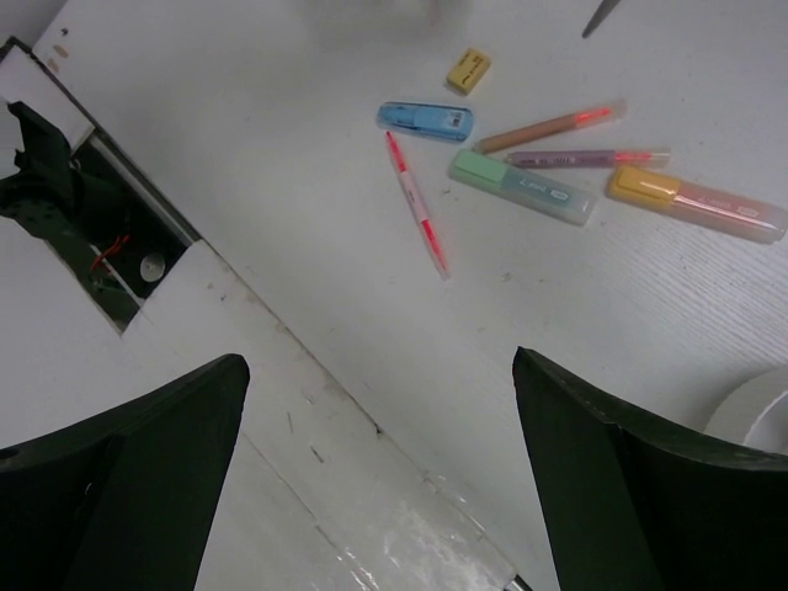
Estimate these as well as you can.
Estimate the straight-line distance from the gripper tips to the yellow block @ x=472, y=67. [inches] 13.4 in in a straight line.
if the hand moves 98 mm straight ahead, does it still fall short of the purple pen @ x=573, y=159 yes
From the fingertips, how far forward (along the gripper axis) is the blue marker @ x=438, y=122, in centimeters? Something like 29.3 cm.
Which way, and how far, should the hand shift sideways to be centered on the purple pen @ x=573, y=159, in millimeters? About 143 mm right.
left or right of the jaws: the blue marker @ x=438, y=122 Right, no doubt.
